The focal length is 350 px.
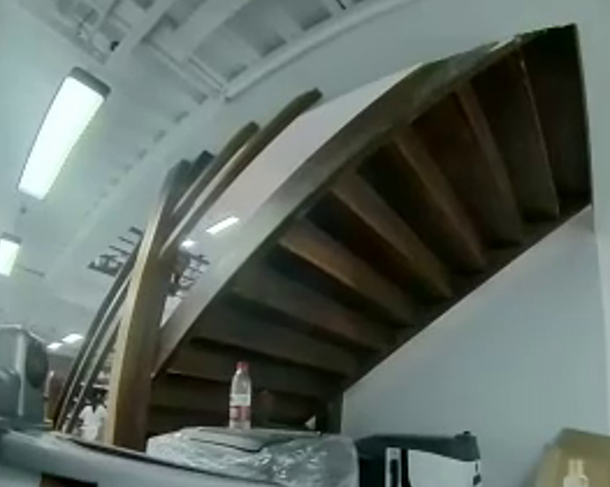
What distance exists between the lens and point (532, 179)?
62.57 inches

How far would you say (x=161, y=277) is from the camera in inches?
70.74

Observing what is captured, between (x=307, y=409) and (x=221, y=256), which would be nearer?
(x=221, y=256)

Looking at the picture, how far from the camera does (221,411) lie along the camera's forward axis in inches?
75.96

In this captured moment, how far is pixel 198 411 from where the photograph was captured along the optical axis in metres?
1.873

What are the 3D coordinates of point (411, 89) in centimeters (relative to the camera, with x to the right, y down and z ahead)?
(32.8, -54.9, 121.7)

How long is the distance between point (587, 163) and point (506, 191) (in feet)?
1.834

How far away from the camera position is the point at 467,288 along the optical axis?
198.2 centimetres

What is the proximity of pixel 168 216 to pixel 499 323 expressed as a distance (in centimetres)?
188.2

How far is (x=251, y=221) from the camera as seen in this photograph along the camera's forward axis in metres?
1.483

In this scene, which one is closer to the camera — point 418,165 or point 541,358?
point 418,165

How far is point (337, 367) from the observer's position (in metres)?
2.128

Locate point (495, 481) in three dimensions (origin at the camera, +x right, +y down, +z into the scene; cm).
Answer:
(95.6, 127.4, 140.5)

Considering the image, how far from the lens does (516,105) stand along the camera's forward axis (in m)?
1.282

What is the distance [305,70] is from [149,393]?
147.5 cm

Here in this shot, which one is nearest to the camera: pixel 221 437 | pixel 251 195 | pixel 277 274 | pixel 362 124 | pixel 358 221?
pixel 221 437

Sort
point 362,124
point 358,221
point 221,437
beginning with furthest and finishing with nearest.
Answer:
point 358,221 > point 362,124 > point 221,437

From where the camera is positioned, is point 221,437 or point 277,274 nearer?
point 221,437

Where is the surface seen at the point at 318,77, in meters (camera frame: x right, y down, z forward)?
(0.023, -0.636, 1.426)

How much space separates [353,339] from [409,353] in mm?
428

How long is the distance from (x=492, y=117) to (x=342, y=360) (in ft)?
5.284

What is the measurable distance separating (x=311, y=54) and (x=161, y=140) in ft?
3.947

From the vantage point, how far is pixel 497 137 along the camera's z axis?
4.767 feet
